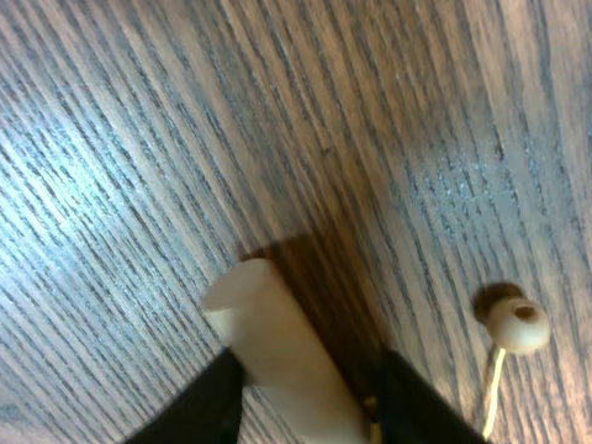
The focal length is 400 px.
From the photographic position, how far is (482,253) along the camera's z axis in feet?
0.28

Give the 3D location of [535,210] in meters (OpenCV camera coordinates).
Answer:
(0.050, -0.002, 0.082)

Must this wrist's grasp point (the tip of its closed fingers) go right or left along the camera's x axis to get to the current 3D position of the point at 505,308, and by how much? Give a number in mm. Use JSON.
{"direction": "right", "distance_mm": 44}

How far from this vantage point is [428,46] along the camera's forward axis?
71 mm

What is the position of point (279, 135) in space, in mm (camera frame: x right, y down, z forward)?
(-3, -17, 77)

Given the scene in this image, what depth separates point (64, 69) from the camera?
0.07 metres

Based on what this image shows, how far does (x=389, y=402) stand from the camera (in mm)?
80

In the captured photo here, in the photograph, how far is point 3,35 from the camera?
72 millimetres

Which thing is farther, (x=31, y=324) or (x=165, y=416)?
(x=31, y=324)

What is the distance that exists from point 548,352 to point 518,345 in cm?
1.5

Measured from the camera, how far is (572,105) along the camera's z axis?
0.07 meters

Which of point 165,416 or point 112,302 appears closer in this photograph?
point 165,416

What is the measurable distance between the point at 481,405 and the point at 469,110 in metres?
0.07

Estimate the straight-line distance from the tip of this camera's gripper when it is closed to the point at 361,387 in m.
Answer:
0.02

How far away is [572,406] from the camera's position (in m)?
0.10

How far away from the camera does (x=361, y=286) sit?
0.09 meters

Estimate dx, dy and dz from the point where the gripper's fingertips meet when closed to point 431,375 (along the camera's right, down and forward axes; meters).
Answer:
(0.031, 0.004, 0.002)

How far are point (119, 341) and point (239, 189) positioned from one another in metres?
0.05

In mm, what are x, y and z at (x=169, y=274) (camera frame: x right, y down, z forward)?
(-28, 11, 89)

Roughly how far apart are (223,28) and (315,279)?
0.05m

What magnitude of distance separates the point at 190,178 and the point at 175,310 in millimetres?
31

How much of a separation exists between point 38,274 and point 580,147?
0.382 feet

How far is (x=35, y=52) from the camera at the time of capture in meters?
0.07

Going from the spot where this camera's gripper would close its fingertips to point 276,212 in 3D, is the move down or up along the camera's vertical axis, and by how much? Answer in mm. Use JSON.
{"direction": "up", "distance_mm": 36}
